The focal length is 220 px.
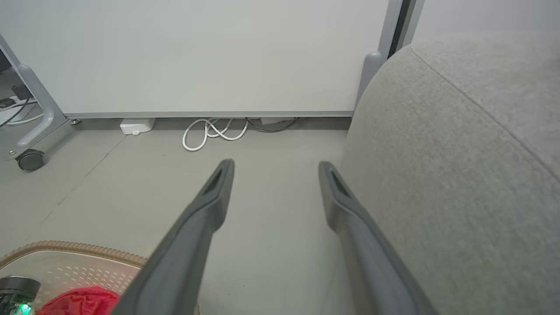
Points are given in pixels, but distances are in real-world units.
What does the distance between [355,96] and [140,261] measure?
22.91 inches

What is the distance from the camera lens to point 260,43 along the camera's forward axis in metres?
0.506

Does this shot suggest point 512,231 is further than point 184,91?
No

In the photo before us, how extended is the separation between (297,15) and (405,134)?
411 millimetres

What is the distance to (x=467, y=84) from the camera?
151mm

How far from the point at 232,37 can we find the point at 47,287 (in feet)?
1.841

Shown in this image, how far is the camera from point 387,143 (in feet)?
0.662

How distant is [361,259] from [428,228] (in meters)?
0.098

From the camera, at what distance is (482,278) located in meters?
0.093

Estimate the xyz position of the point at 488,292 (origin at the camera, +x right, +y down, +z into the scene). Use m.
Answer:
(0.094, 0.061, 0.089)

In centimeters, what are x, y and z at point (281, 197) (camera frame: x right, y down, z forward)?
(0.8, 9.5, 50.0)

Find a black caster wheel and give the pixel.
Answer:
(29,160)

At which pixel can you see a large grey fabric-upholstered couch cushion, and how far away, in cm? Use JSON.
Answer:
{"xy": [459, 175], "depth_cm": 12.2}

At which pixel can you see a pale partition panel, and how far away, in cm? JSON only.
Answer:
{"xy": [197, 52], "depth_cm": 52.8}

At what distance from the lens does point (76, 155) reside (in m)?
0.636

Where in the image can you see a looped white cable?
(214,133)

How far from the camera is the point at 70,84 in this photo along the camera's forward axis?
602 mm

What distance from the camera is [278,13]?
0.462 meters

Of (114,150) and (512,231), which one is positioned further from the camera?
(114,150)

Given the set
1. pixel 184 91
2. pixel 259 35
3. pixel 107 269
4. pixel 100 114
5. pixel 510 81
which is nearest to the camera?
pixel 510 81

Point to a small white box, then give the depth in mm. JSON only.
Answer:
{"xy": [137, 126], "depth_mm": 700}

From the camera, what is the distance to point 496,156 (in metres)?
0.109
